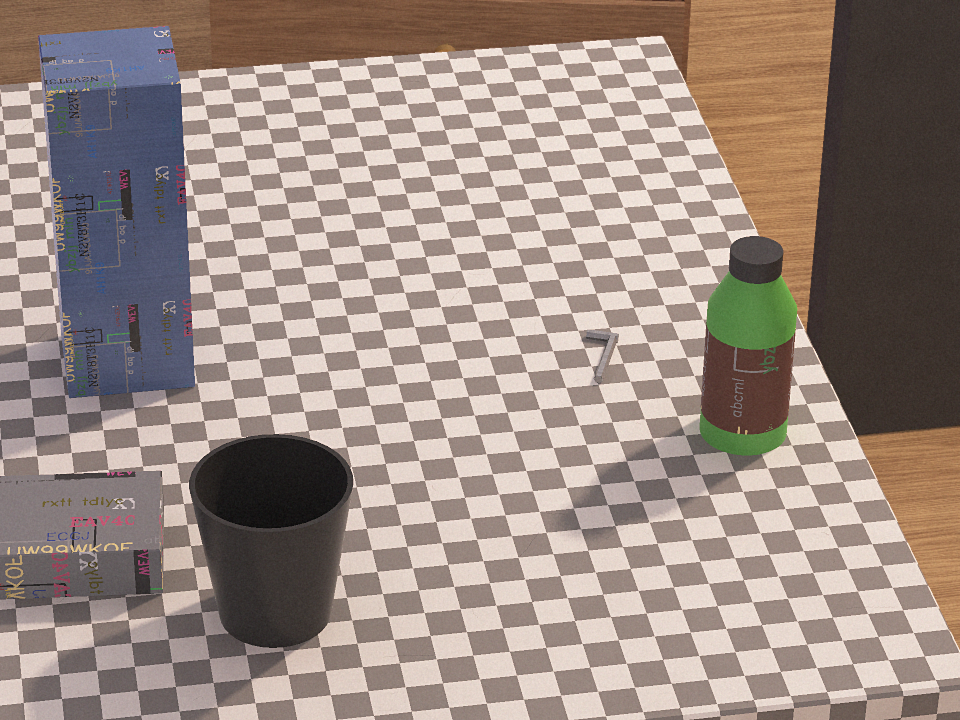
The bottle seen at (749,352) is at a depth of 1.72 m.
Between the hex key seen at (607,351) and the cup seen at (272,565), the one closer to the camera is the cup.
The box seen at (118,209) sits 1.73 m from the camera.
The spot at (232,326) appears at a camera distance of 1.86 m.
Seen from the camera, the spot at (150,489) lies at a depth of 1.67 m.
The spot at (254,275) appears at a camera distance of 1.91 m.
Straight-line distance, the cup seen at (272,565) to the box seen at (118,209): 0.27 m.
